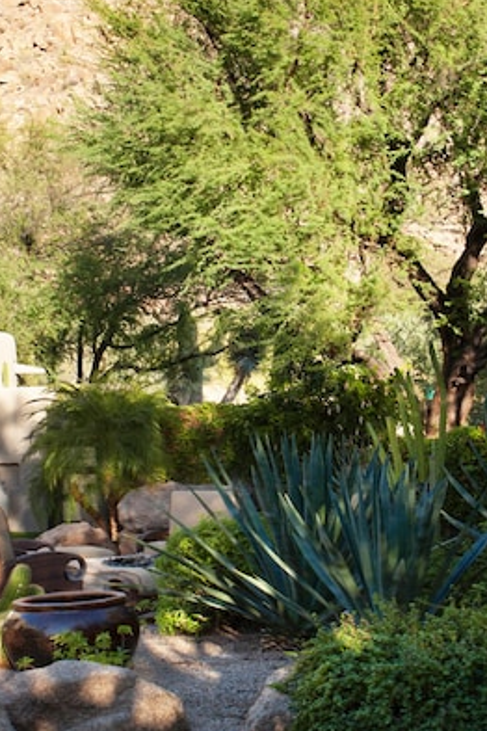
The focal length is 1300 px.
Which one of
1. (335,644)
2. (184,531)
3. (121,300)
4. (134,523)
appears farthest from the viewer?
(121,300)

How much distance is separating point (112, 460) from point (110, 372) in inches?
362

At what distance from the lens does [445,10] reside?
18528 mm

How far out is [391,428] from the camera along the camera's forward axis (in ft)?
39.6

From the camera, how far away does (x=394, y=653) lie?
7066 mm

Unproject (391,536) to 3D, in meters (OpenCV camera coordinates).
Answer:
(1.00, 1.17, 8.94)

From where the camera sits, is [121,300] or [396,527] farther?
[121,300]

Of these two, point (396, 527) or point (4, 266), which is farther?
point (4, 266)

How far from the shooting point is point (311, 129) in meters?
19.6

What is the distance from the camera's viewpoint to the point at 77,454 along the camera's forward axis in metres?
19.2

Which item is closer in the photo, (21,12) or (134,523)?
(134,523)

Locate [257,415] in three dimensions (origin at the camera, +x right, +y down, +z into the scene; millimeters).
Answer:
(204, 789, 20388)

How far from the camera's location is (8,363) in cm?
2390

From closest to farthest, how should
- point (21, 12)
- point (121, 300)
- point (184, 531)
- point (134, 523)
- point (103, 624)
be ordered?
point (103, 624)
point (184, 531)
point (134, 523)
point (121, 300)
point (21, 12)

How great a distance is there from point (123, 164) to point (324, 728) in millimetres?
13869

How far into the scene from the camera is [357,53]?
18.8 meters

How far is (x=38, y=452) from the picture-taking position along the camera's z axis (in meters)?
20.6

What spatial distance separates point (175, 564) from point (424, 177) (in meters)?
10.8

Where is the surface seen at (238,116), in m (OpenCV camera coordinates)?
(-0.09, -3.64, 19.16)

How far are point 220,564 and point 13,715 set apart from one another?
3.53 meters

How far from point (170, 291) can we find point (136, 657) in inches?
664

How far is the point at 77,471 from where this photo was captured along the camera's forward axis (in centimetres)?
1938

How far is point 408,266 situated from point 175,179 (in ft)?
12.7
